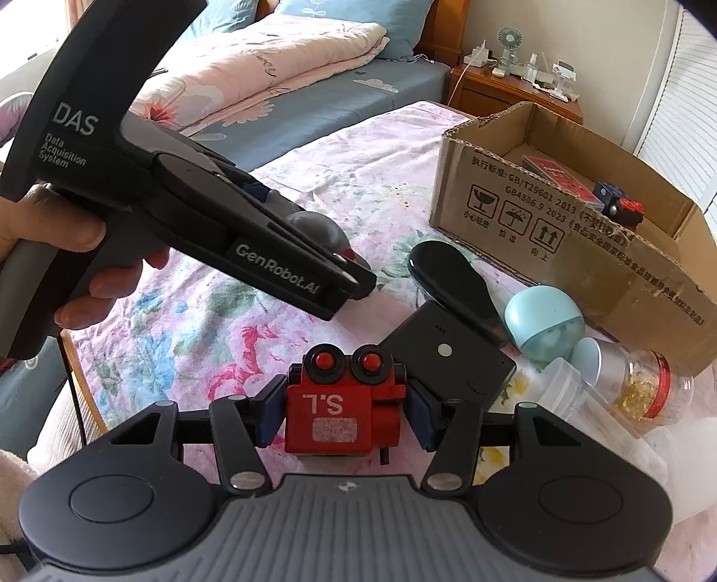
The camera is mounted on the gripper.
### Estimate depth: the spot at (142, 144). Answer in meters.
Around 0.083 meters.

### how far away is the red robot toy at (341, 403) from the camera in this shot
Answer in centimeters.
The red robot toy at (341, 403) sits about 11.8 centimeters away.

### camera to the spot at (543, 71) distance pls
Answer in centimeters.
92.4 centimeters from the camera.

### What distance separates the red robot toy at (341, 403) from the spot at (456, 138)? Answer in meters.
roughly 0.192 meters

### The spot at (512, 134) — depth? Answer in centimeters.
About 30.0 centimeters from the camera.

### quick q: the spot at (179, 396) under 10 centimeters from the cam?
Nope

